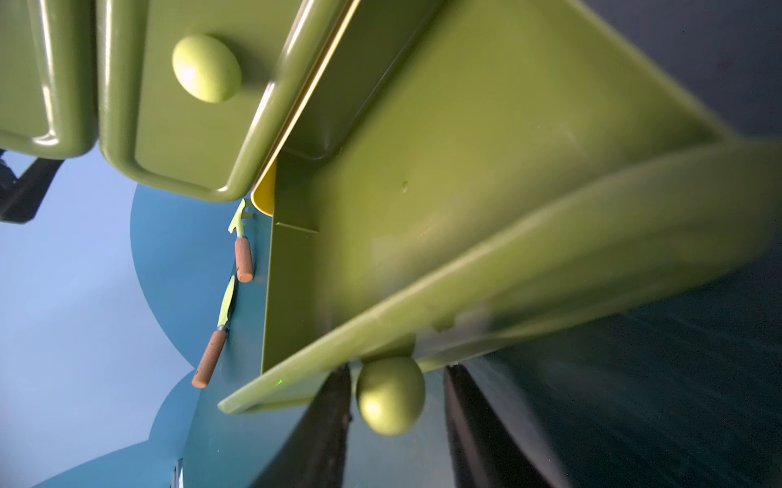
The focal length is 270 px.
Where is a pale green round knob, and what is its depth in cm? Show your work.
Location: (207, 70)
Edge pixels: (185, 89), (227, 47)
Size in the image = √((227 - 185)² + (89 - 47)²) = 59 px
Real size ≈ 2.3 cm
Distance from the camera = focal length × real size / size in the image = 270 × 2.3 / 59 = 10.5 cm
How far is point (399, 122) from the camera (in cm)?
15.8
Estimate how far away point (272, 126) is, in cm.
14.7
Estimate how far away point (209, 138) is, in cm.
15.0
